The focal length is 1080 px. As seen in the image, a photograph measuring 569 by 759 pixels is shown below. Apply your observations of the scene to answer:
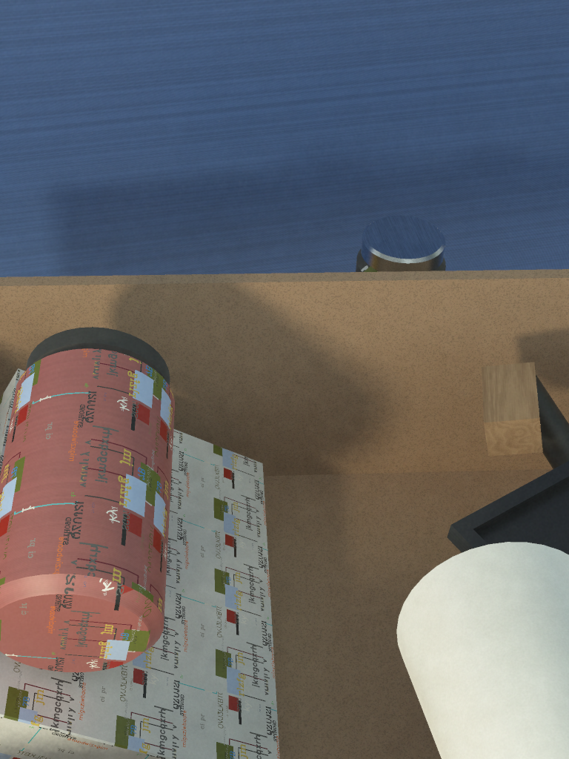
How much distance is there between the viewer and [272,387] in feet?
2.293

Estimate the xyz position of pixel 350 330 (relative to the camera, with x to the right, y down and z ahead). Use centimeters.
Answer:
(4.1, -3.1, 67.1)

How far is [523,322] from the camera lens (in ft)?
2.215

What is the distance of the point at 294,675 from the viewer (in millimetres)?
634

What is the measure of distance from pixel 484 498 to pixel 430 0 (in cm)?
37.5

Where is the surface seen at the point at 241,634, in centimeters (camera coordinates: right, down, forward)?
(-2.3, 13.7, 58.3)

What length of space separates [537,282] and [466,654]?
301 mm

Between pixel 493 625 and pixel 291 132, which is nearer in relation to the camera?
pixel 493 625

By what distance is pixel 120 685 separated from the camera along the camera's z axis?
1.700 ft

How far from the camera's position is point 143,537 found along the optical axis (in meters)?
0.476

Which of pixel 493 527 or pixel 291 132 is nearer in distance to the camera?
pixel 493 527

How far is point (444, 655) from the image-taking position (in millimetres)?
426

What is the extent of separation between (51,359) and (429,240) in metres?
0.291

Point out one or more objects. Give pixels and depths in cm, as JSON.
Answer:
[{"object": "block", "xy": [511, 409], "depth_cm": 59.9}]

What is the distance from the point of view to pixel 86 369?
0.521 metres

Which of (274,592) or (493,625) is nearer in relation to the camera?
(493,625)

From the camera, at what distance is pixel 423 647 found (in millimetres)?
440

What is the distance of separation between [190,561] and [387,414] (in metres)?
0.188
